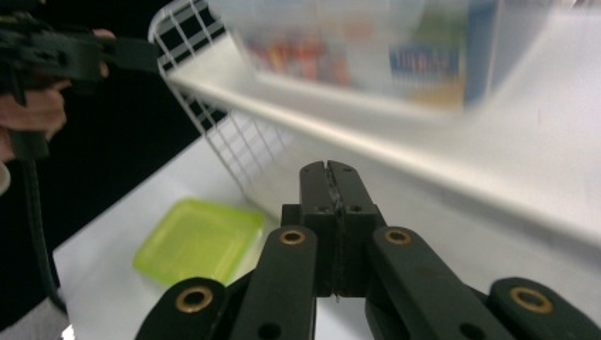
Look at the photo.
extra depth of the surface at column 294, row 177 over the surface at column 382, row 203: 8 centimetres
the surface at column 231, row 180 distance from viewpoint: 49 centimetres
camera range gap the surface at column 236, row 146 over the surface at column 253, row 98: 31 centimetres
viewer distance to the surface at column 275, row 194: 42 centimetres
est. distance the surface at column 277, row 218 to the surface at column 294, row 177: 6 centimetres
